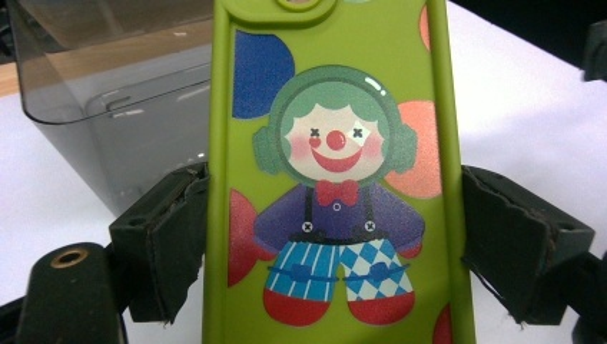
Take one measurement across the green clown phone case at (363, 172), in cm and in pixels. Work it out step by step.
Physical size ≈ 6.8 cm
Edges: (211, 172), (460, 172)
Size in pixels = 460 − 211 = 249 px
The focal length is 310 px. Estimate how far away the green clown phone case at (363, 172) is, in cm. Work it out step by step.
Depth = focal length × physical size ÷ size in pixels = 310 × 6.8 ÷ 249 = 8.5 cm
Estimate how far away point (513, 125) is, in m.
0.302
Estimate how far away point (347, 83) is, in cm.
9.0
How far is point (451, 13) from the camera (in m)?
0.445
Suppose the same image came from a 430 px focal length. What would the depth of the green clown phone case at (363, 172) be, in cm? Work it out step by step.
Depth = focal length × physical size ÷ size in pixels = 430 × 6.8 ÷ 249 = 11.7 cm
